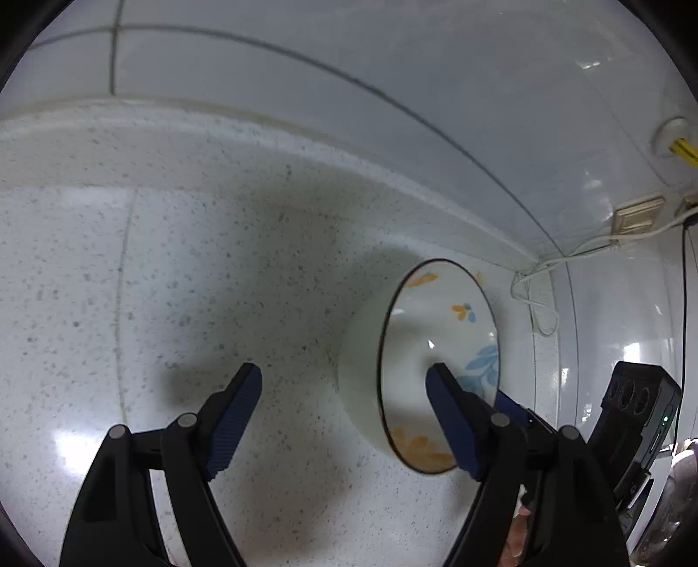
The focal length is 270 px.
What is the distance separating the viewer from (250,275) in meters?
0.138

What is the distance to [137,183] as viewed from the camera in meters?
0.105

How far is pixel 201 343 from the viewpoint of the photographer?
11.6cm

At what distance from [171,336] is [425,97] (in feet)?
0.541

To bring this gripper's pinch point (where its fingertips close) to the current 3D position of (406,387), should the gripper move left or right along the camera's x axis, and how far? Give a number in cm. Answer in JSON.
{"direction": "right", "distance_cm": 4.3}

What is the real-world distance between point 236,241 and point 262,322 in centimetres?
4.7

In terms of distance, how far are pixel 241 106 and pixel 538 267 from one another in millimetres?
468

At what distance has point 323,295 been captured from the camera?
0.162 meters

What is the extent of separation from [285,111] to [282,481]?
7.41 inches

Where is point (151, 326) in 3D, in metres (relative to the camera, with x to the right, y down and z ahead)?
(-0.093, 0.016, 0.102)

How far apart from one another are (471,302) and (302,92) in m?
0.168

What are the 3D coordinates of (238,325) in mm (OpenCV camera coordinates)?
(-55, 16, 129)

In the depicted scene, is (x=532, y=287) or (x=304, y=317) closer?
(x=304, y=317)

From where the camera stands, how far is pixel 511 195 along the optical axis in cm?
18.6

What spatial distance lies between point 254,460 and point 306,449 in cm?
3.1

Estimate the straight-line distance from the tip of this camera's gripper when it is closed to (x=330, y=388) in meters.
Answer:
0.030

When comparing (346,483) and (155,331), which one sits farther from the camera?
(346,483)

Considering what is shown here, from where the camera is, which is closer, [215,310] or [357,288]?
[215,310]

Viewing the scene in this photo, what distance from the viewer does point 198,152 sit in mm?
105

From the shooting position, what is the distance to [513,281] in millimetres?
355

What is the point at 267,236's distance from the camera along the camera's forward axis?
5.84 inches

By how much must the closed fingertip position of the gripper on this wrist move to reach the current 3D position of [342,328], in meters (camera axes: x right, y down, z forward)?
(-0.003, -0.014, 0.034)

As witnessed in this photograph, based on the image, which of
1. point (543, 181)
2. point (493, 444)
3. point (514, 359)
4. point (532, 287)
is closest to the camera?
point (493, 444)

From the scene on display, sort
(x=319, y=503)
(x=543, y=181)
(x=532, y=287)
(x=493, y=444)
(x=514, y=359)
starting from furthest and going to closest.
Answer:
1. (x=532, y=287)
2. (x=514, y=359)
3. (x=543, y=181)
4. (x=319, y=503)
5. (x=493, y=444)

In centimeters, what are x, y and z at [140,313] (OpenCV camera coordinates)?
(-9.8, 0.9, 10.0)

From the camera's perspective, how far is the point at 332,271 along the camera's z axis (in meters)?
0.169

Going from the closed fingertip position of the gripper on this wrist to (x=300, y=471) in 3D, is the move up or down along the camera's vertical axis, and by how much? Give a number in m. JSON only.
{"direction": "down", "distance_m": 0.066}
